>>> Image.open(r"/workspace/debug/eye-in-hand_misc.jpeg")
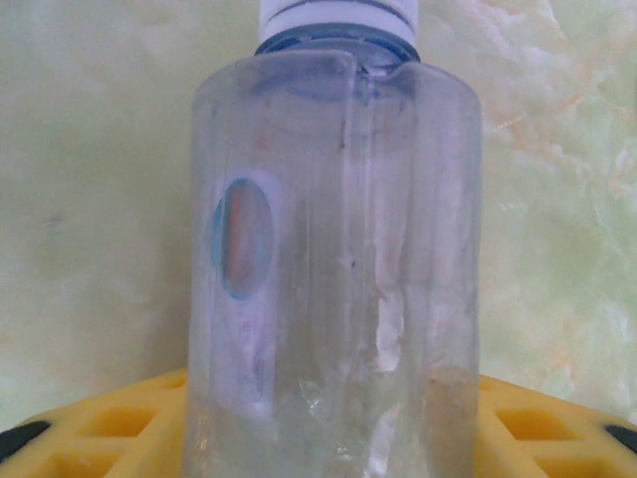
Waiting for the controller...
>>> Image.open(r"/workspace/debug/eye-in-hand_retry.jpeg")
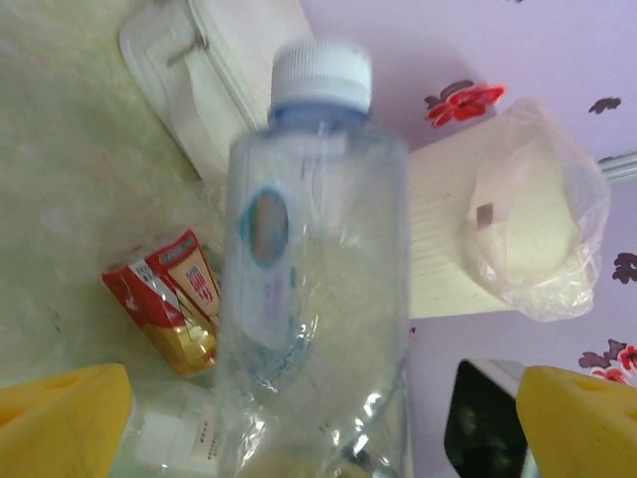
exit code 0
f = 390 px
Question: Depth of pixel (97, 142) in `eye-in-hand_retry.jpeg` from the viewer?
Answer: about 28.9 cm

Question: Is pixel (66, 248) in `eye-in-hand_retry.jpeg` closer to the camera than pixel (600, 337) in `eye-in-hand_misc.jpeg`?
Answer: no

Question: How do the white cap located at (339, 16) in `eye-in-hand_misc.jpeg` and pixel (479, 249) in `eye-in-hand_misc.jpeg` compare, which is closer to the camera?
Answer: the white cap located at (339, 16) in `eye-in-hand_misc.jpeg`

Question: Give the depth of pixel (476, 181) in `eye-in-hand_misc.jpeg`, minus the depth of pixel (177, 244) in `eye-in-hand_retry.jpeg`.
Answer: -13.1 cm

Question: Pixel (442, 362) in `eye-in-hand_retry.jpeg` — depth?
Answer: about 75.3 cm

